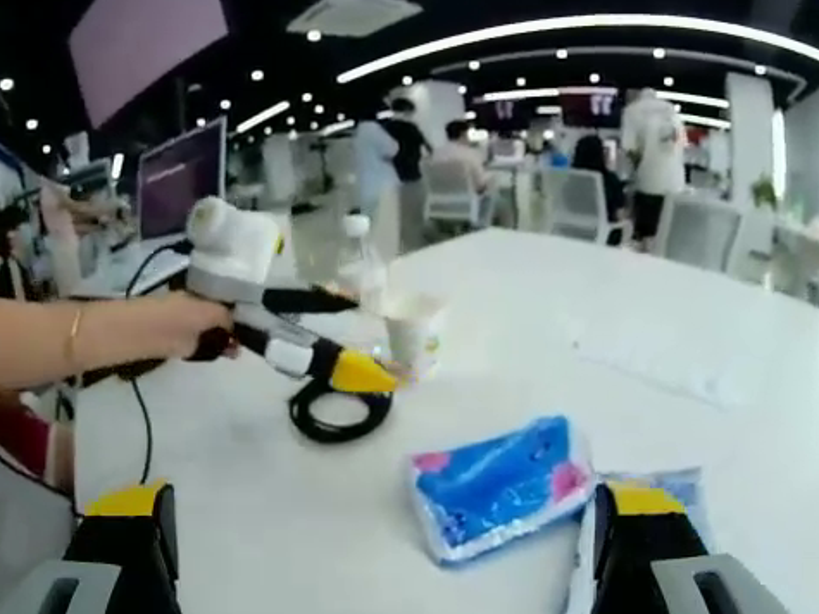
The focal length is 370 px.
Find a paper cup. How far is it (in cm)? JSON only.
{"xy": [414, 314], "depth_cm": 41.2}
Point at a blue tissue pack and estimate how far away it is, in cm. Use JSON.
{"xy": [487, 492], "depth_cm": 24.1}
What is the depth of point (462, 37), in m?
3.17
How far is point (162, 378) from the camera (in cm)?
47.5
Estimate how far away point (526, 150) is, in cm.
299.9
